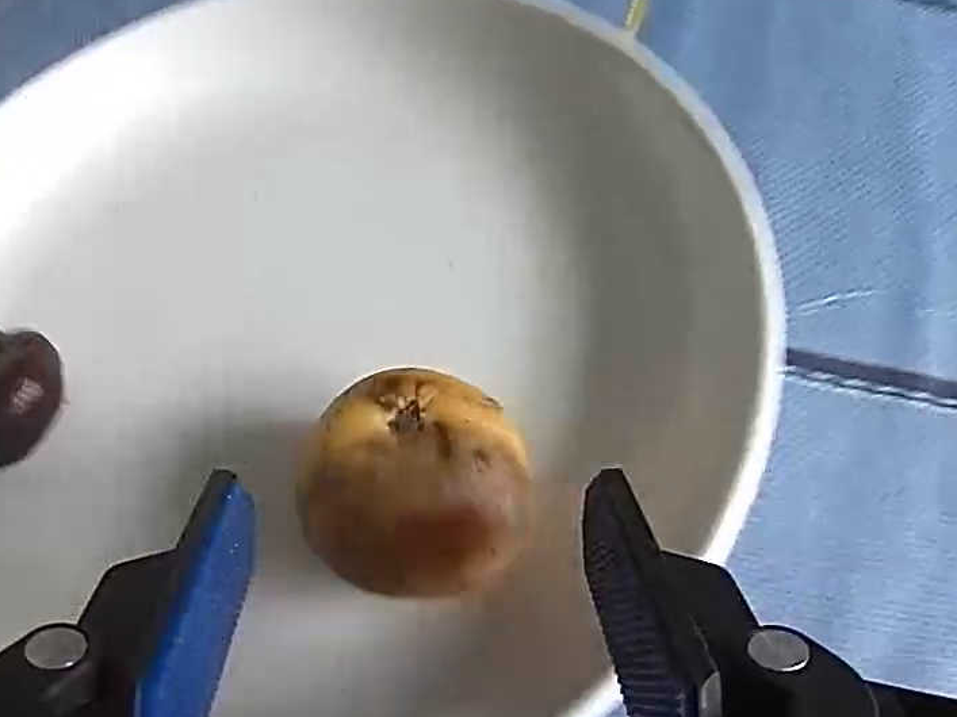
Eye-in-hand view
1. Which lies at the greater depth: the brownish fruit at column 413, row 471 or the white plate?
The white plate
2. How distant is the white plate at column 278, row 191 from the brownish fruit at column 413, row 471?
About 5 inches
